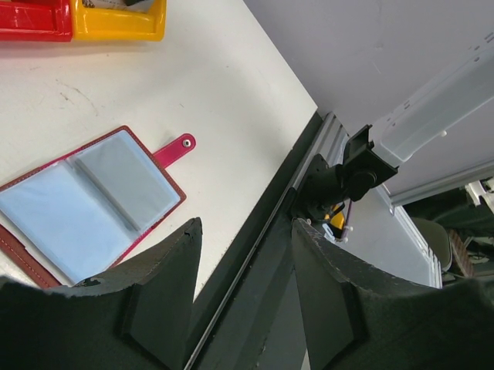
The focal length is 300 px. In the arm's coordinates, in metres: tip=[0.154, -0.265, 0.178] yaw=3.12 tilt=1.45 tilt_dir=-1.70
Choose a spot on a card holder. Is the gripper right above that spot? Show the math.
Card holder: at (85, 207)
Going straight down, the gripper lands at: (110, 281)
Offset right in the image ≈ -0.037 m
Offset up in the image ≈ 0.056 m
Image right, in the arm's axes = (cos(yaw), sin(yaw)) = (cos(3.12), sin(3.12)) = (-1.000, 0.022)
Image up, in the arm's axes = (-sin(yaw), cos(yaw)) = (-0.022, -1.000)
Move = offset right × image right + offset up × image up = -0.037 × (-1.000, 0.022) + 0.056 × (-0.022, -1.000) = (0.036, -0.057) m
Target = tip + move = (0.154, -0.265) + (0.036, -0.057) = (0.190, -0.322) m
Distance to move = √(0.036² + (-0.057)²) = 0.067 m
Lined up (within 0.02 m)? 0.067 ≥ 0.02, so no
